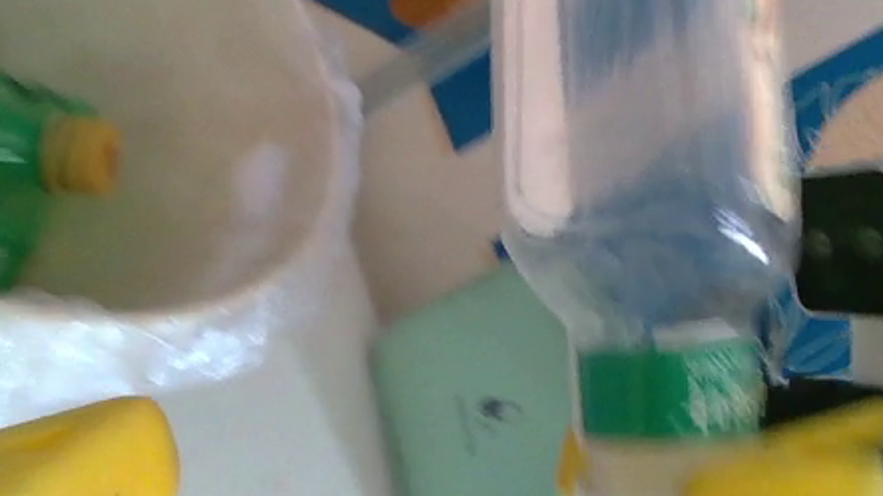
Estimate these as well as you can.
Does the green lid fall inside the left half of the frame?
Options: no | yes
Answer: no
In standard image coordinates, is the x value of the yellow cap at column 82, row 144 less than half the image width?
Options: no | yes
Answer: yes
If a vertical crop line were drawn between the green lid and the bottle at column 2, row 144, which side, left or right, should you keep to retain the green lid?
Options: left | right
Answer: right
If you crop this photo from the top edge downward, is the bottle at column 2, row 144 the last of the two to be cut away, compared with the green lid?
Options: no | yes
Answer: no
